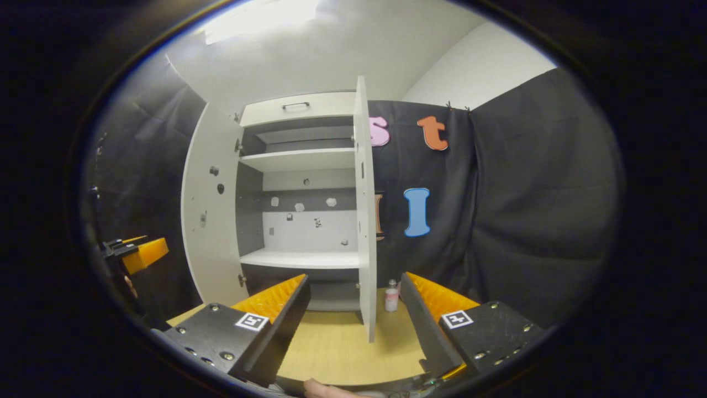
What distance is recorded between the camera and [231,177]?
1.729 feet

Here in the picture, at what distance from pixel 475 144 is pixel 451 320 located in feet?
4.336

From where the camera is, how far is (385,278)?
961mm

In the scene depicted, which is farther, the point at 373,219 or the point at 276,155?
the point at 276,155

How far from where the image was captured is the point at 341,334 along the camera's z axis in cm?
53.6

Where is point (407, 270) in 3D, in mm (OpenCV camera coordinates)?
(321, 462, 969)

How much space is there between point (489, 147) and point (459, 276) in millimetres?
1016

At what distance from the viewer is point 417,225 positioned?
0.967 metres

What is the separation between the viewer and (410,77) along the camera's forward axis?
167.1 centimetres

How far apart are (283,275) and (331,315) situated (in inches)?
13.61

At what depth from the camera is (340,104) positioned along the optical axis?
58.3 centimetres

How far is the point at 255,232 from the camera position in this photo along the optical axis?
2.456 feet

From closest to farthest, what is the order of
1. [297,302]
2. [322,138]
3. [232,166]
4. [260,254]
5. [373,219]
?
[297,302]
[373,219]
[232,166]
[260,254]
[322,138]

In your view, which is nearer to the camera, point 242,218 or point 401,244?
point 242,218

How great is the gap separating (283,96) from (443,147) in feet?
3.120

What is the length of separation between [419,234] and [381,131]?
0.718 meters

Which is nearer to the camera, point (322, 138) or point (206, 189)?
point (206, 189)

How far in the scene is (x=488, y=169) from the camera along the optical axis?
0.877 m

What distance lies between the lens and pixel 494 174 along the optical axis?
833mm

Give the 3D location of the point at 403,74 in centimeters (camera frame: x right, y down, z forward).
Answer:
(62.2, -185.4, 161.1)

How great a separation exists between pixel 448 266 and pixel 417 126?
1048 millimetres

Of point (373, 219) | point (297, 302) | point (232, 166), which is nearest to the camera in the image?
point (297, 302)

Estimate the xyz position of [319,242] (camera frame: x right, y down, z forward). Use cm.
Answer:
(-17.8, 22.9, 87.0)
